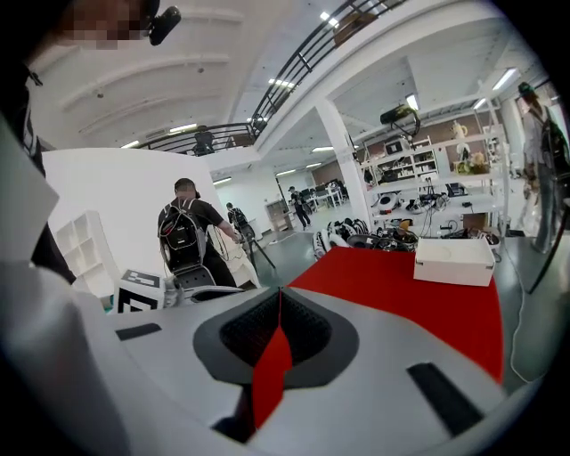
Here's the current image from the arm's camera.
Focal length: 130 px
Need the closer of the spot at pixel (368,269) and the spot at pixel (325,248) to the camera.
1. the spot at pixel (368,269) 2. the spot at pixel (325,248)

1.

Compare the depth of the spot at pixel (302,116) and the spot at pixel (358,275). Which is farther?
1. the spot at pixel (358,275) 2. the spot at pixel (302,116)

2.

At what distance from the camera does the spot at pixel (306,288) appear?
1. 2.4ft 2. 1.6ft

2.

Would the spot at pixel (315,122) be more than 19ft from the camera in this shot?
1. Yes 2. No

2.

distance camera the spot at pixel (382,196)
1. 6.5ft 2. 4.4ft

1.

